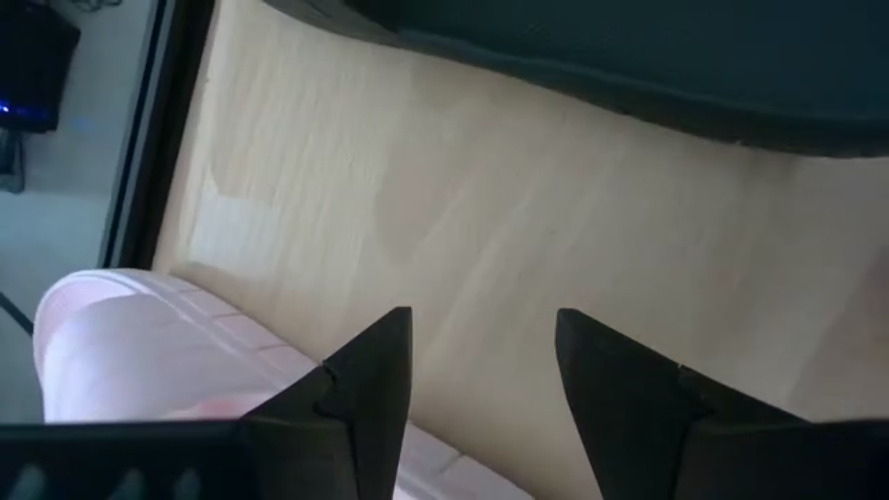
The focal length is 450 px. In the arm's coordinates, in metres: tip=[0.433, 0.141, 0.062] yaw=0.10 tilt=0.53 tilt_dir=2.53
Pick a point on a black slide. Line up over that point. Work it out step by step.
Black slide: at (757, 74)
Where the gripper would land: (545, 304)
Error right in the picture ≈ 0.063 m
Error up in the picture ≈ 0.068 m
Picture right, in the arm's axes = (cos(yaw), sin(yaw)) = (cos(0.10), sin(0.10)) = (0.995, 0.100)
Picture up, in the arm's axes = (-sin(yaw), cos(yaw)) = (-0.100, 0.995)
Move = error right × picture right + error up × picture up = 0.063 × (0.995, 0.100) + 0.068 × (-0.100, 0.995) = (0.056, 0.074) m
Target = tip + move = (0.433, 0.141) + (0.056, 0.074) = (0.489, 0.215) m
Length of the move = √(0.056² + 0.074²) = 0.093 m
Lined up already (within 0.02 m)? 0.093 ≥ 0.02, so no
